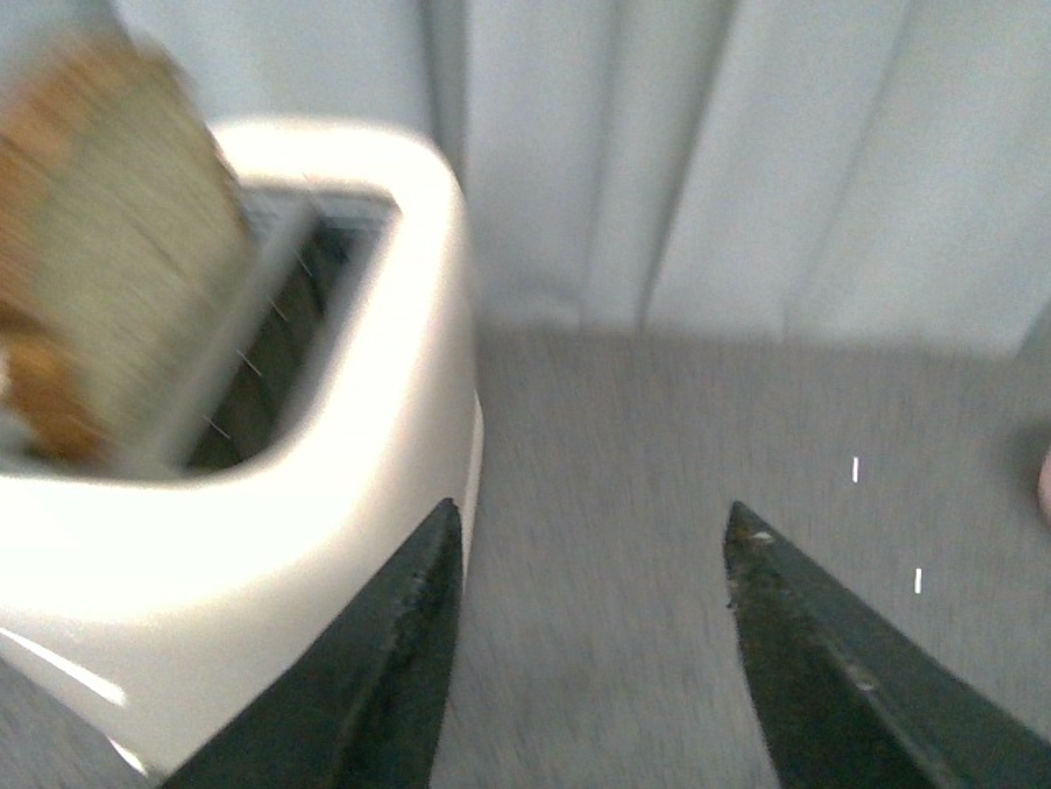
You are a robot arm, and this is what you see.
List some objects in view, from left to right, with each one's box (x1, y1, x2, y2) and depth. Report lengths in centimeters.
bread slice: [0, 33, 251, 460], 15.4 cm
white toaster: [0, 118, 483, 786], 13.6 cm
white curtain: [112, 0, 1051, 355], 36.8 cm

